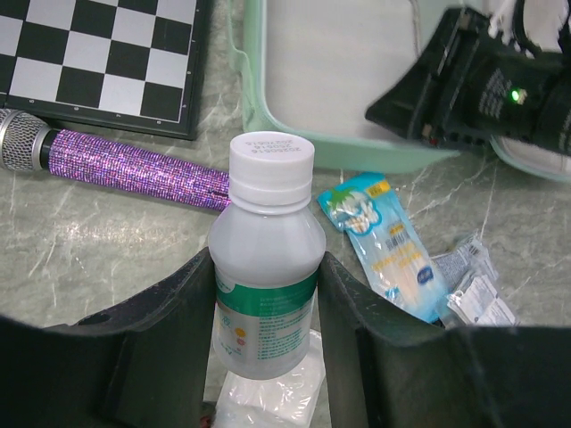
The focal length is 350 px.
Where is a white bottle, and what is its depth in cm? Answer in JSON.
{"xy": [266, 240], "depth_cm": 11.8}
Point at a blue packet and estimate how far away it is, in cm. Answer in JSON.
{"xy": [363, 207], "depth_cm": 37.1}
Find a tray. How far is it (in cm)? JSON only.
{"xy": [318, 60], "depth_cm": 40.1}
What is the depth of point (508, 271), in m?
0.43
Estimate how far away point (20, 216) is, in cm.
30.3
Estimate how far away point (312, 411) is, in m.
0.33
